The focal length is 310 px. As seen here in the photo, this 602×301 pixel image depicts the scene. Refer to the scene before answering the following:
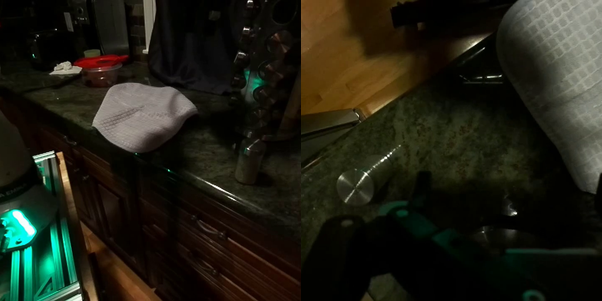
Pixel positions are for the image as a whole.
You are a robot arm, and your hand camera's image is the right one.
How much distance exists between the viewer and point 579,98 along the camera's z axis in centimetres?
39.8

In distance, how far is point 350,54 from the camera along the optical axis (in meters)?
1.309

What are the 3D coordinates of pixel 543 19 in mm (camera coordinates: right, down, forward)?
(115, -163, 383)

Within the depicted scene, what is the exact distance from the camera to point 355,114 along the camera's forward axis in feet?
3.999

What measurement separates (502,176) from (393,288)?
0.242 metres

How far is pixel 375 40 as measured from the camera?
4.251 ft

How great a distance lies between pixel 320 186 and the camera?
44.7 cm

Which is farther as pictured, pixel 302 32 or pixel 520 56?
pixel 302 32

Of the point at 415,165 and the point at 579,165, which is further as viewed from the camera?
the point at 415,165

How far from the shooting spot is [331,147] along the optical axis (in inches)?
17.29

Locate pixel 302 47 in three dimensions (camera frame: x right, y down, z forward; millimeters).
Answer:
(-632, -434, 1308)

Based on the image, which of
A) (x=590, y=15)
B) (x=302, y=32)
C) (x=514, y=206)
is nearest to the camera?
(x=590, y=15)

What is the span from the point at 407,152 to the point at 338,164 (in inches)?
3.97

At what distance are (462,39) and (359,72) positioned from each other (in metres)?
0.462

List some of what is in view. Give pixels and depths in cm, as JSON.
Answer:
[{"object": "table", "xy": [453, 137], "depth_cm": 42.3}]

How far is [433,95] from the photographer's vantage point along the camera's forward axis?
41.4 centimetres

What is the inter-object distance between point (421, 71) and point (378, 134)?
3.074ft

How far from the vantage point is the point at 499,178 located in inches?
16.92
